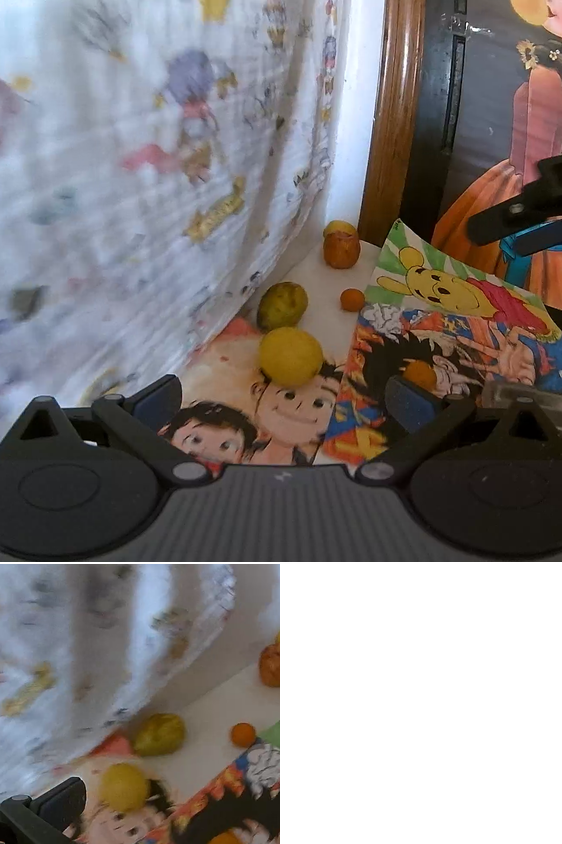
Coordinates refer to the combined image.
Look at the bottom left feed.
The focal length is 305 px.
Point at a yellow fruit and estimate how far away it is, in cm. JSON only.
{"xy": [124, 786], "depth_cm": 32.2}
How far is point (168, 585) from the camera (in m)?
0.310
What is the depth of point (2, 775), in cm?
29.6
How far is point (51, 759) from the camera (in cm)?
33.3
